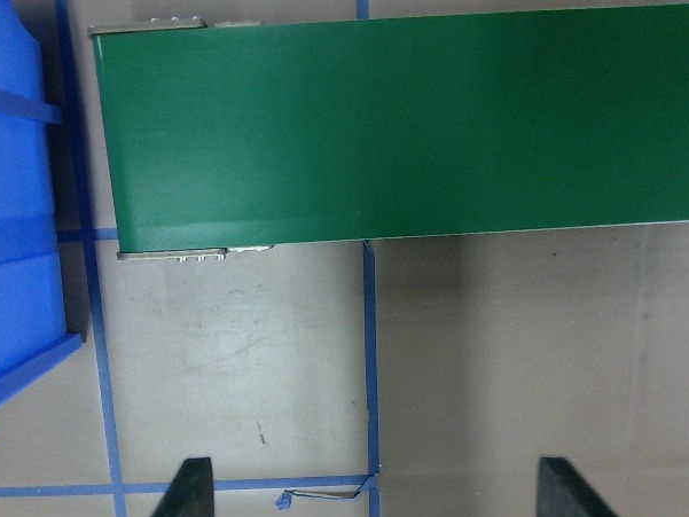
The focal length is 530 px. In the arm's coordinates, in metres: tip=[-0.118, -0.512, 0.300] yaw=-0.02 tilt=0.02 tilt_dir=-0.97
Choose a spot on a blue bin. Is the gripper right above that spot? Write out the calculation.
Blue bin: pixel (18, 338)
Spot straight below the gripper: (350, 296)
Error right in the picture: about -0.247 m
Error up in the picture: about -0.013 m
Picture right, in the arm's axes = (cos(yaw), sin(yaw)) = (cos(-0.02), sin(-0.02)) = (1.000, -0.020)
Picture up, in the arm's axes = (-sin(yaw), cos(yaw)) = (0.020, 1.000)
Move = error right * picture right + error up * picture up = -0.247 * (1.000, -0.020) + (-0.013) * (0.020, 1.000) = (-0.247, -0.008) m
Goal = tip + move = (-0.118, -0.512) + (-0.247, -0.008) = (-0.365, -0.520) m
Distance to move = sqrt((-0.247)^2 + (-0.008)^2) = 0.247 m
Lined up (within 0.02 m)? 0.247 >= 0.02, so no
